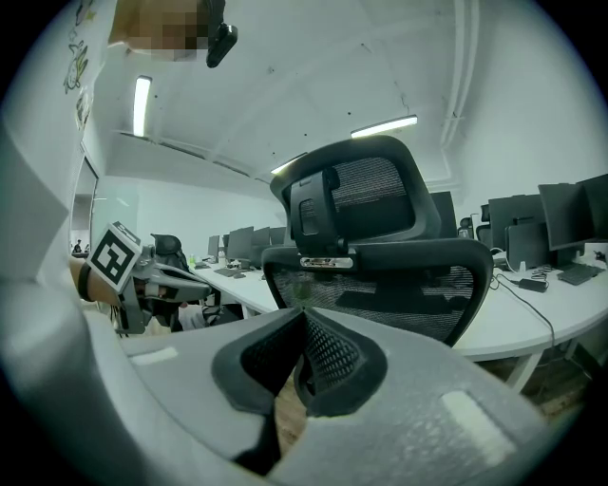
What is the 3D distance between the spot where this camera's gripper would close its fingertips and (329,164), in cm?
19.4

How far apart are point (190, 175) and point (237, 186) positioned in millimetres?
1181

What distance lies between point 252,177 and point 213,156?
1.207 m

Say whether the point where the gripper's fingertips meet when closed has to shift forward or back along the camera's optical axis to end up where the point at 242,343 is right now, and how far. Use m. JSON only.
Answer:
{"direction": "back", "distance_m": 0.048}

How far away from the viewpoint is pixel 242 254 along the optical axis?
126.5cm

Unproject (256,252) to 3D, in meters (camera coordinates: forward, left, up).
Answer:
(1.399, 0.486, -0.157)

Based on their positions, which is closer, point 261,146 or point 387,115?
point 387,115

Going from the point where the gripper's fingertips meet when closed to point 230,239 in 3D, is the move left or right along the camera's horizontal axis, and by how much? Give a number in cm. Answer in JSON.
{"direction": "left", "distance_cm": 80.6}

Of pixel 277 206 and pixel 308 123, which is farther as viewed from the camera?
pixel 277 206

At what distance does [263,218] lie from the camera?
3889mm

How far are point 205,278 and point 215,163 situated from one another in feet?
10.021

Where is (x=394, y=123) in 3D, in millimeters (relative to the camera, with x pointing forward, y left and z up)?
(1623, -1368, 1722)

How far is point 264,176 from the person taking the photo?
12.957ft

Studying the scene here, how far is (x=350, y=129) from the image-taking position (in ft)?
7.821

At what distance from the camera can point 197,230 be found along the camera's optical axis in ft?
8.085

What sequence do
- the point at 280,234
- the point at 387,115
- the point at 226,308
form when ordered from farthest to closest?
the point at 387,115 → the point at 280,234 → the point at 226,308

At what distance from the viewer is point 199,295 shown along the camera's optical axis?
0.799 ft

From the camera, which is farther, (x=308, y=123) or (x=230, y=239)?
(x=308, y=123)

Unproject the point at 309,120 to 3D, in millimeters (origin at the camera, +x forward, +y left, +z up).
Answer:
(2180, -88, 2127)

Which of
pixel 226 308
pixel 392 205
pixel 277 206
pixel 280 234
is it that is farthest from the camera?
pixel 277 206

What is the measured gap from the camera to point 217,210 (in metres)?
2.859

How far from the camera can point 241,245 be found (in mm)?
1297

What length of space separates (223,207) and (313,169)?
11.100 feet

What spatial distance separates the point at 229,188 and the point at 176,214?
1.396 metres

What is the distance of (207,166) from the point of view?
275.0 cm

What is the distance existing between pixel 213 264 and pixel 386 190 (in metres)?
2.140

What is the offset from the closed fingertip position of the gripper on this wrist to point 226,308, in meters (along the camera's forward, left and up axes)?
(1.024, 0.696, -0.596)
